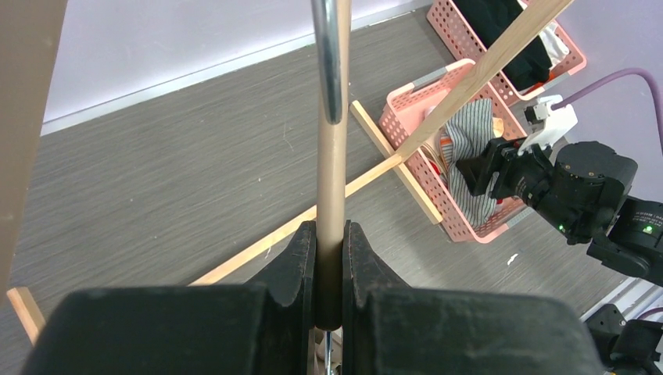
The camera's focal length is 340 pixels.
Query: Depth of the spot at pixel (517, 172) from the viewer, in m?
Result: It's 0.463 m away.
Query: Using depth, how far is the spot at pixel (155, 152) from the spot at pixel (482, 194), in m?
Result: Estimated: 0.534 m.
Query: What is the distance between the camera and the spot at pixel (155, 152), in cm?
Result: 56.1 cm or so.
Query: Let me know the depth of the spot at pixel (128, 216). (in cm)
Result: It's 52.7 cm away.
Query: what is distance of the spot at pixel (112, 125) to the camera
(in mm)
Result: Looks like 560 mm.
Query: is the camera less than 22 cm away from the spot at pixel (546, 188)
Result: No
